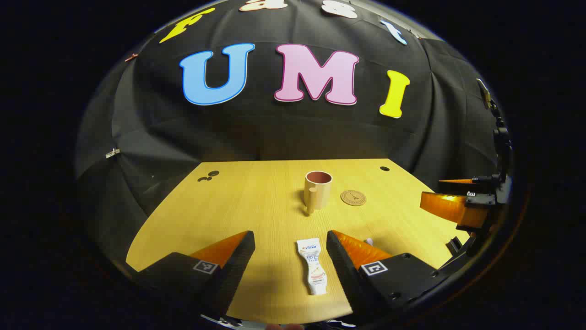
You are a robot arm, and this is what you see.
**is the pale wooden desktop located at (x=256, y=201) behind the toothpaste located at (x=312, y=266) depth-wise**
yes

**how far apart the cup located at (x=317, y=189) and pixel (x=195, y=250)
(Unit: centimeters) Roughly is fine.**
around 37 centimeters

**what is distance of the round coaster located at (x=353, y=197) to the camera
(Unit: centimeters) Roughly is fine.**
around 45 centimeters

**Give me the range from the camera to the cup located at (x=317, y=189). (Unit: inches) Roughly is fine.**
around 15 inches

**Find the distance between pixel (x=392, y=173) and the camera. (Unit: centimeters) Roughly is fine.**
around 60 centimeters

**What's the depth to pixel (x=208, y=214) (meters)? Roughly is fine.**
around 0.37 meters

